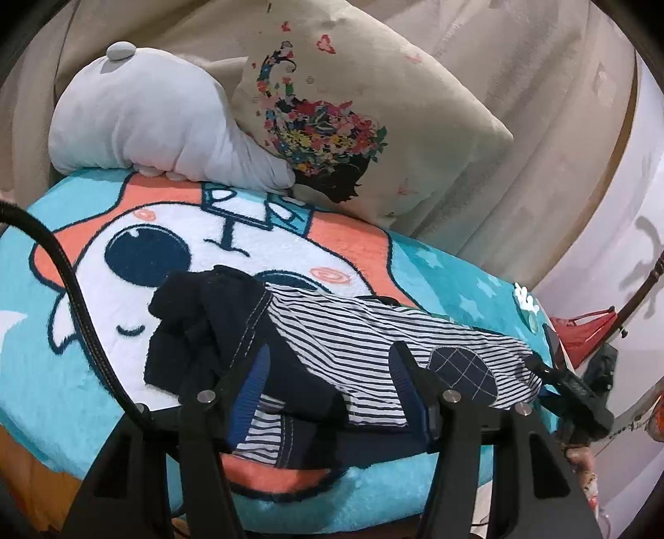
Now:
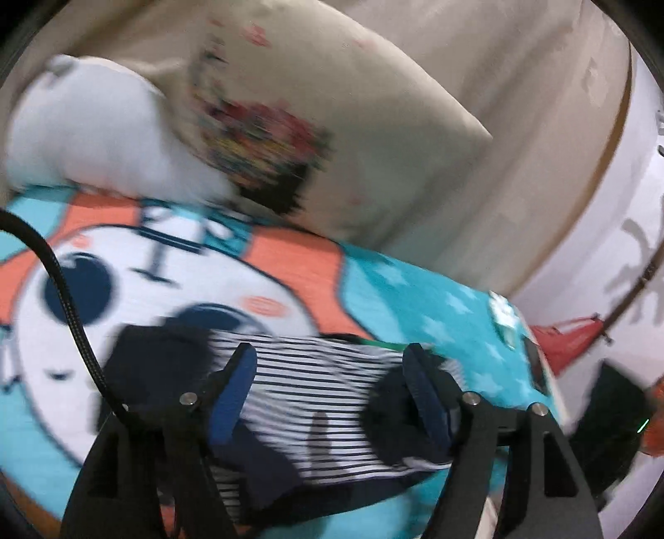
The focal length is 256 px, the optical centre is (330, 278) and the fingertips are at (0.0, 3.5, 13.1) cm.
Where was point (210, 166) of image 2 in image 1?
[272, 155]
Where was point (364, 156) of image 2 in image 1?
[412, 151]
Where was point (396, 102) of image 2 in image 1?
[439, 107]
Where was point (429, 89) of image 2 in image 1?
[464, 98]
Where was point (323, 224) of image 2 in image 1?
[371, 211]
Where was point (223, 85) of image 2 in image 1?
[293, 83]
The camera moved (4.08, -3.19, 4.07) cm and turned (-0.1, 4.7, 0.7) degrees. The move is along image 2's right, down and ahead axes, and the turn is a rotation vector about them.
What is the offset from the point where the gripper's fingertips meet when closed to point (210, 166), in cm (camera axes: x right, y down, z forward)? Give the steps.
Match in image 1: (272, 155)
Lens distortion: too large to triangulate
Estimated depth ≈ 26.9 cm
Right of the camera ≈ -14.8 cm
Down from the camera ≈ -13.8 cm
From the fingertips = (right, down, depth) − fingertips = (-14.8, -13.8, 26.9) − (0.0, 3.5, 13.1) = (-14.8, -17.3, 13.8) cm
Would the fingertips close on that exact spot? no
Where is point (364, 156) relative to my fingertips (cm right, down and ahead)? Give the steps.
Match in image 1: (412, 151)
Lens distortion: too large to triangulate
Estimated depth ≈ 25.0 cm
Right of the camera ≈ 3.7 cm
Down from the camera ≈ -13.1 cm
From the fingertips = (right, down, depth) − fingertips = (3.7, -13.1, 25.0) − (0.0, 3.5, 13.1) = (3.7, -16.6, 11.9) cm
Would the fingertips close on that exact spot? no
